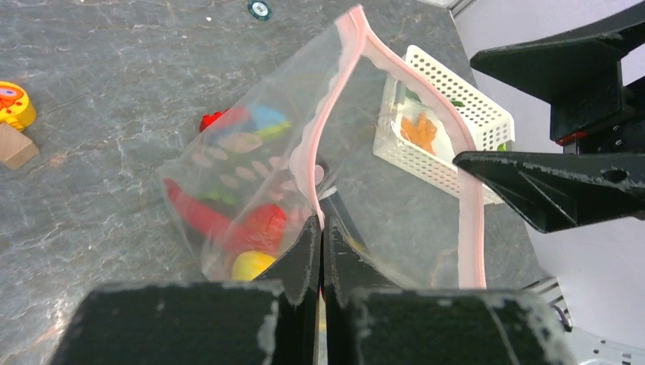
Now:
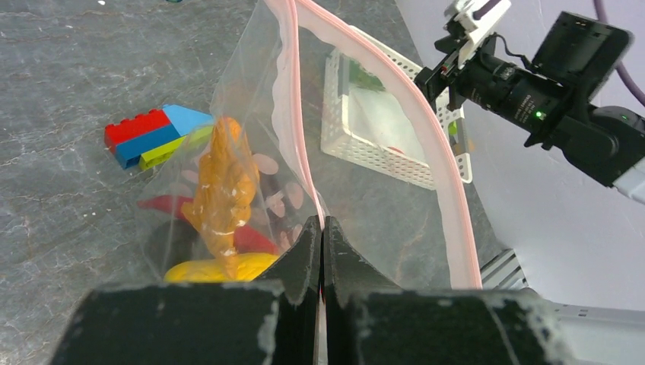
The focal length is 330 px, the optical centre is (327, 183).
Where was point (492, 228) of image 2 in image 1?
[534, 253]
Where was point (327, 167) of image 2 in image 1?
[377, 171]
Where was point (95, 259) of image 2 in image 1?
[183, 220]
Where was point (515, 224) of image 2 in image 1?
[559, 252]
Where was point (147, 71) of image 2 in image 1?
[236, 74]
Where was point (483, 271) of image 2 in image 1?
hidden
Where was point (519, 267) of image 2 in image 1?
[562, 297]
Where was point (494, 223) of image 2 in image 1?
[537, 249]
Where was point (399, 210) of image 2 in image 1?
[440, 220]
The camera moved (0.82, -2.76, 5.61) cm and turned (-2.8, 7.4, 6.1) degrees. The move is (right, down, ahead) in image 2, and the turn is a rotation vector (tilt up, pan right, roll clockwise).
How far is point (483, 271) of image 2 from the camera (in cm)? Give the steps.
Same point in image 1: hidden, so can't triangulate
Estimated depth ≈ 67.7 cm
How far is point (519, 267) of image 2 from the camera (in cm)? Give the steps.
Same point in image 1: (562, 297)
Lens distortion: small
Without the rotation = (562, 297) rotated by (2.8, -7.4, -6.1) degrees = (509, 250)
Shift in y = 250 − 267 = -17 px
Pixels from centre = 250 − 183 = 67 px
Depth = (focal length × move down − pixels from centre × move ahead) / shift = (330 × (-2.76) − 67 × 5.61) / (-17) = (-910.8 − 375.87) / (-17) = -1286.67 / (-17) = 75.7 cm
